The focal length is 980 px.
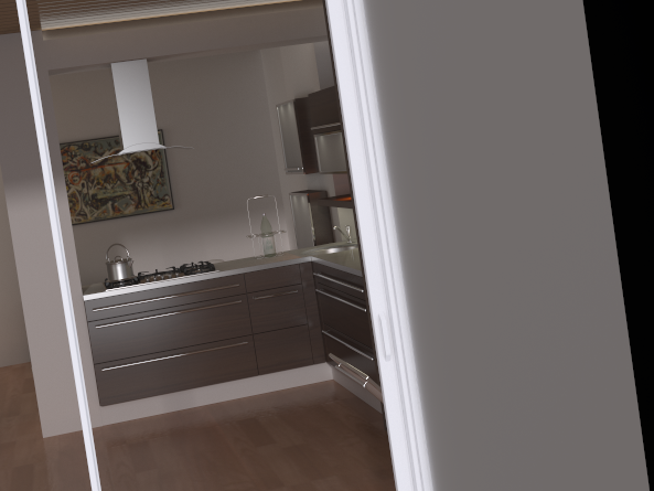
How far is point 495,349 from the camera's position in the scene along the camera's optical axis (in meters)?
3.59

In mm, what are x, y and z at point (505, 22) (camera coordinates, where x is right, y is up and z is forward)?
(641, 801, 3522)

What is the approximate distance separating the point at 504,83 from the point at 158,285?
12.0 ft

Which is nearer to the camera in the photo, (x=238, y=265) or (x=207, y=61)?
(x=238, y=265)

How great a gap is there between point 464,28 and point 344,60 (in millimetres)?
449

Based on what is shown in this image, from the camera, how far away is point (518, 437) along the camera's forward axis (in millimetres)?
3638

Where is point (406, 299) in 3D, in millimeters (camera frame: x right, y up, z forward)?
(277, -188, 3484)

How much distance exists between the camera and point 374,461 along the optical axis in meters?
5.22

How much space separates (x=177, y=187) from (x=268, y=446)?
439 cm

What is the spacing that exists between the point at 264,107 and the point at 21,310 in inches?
122

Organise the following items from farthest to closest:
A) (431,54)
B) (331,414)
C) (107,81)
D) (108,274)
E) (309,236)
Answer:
1. (107,81)
2. (309,236)
3. (108,274)
4. (331,414)
5. (431,54)

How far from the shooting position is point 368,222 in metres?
3.49

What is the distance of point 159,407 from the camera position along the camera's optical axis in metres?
6.73

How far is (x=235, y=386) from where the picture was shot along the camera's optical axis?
6874 mm

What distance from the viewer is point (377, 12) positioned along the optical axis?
3.39 m

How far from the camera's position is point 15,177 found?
20.9 ft

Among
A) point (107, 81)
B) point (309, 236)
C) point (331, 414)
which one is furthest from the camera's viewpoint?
point (107, 81)

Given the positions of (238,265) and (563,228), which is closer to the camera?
(563,228)

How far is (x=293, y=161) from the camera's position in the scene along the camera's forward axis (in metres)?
7.92

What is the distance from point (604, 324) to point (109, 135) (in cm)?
662

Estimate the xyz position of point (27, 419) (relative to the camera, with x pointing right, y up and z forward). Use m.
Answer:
(-2.18, -1.27, 7.08)

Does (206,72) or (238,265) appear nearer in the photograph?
(238,265)

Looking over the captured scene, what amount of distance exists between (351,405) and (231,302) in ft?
3.56
